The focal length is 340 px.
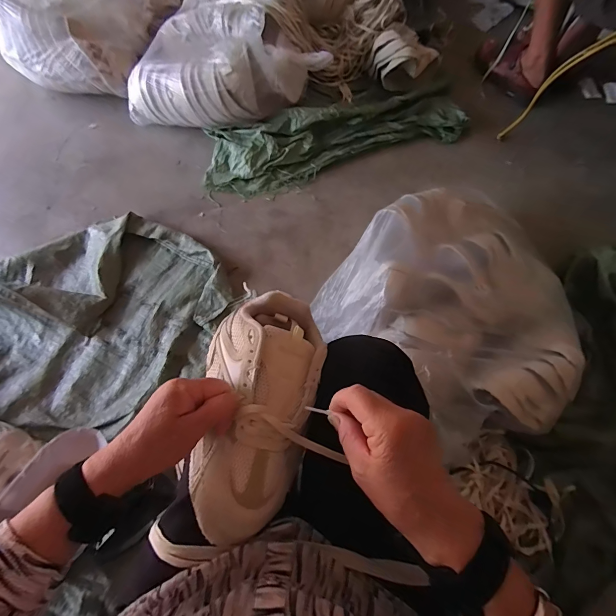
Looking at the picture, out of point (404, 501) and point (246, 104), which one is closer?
point (404, 501)

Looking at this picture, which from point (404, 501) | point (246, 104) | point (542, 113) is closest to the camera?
point (404, 501)

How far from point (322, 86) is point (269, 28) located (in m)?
0.234

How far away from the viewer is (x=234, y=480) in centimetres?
32.3

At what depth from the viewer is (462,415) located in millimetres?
564

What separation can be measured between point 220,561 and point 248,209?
32.26 inches

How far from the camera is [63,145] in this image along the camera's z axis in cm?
102.5

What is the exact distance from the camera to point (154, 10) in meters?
1.067

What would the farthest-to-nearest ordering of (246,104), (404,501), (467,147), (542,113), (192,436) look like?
(542,113), (467,147), (246,104), (192,436), (404,501)

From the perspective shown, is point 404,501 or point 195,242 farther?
point 195,242

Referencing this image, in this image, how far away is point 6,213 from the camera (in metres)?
0.931

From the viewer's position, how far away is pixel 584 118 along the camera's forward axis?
1.182 meters

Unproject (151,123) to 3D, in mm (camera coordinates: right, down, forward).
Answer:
(-478, -561, 1045)

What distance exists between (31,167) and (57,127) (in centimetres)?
16.5

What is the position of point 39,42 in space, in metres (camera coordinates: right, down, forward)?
(-0.738, -0.729, 0.944)

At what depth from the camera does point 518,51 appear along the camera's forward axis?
106.6 centimetres

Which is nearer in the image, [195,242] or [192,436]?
[192,436]

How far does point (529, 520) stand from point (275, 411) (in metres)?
0.644

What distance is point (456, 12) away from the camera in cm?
125.4

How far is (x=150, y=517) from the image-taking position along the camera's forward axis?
0.319 meters

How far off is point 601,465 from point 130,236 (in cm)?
118.2

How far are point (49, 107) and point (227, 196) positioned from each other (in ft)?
2.229

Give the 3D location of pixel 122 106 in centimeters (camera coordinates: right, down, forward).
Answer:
(-58.6, -63.5, 108.3)
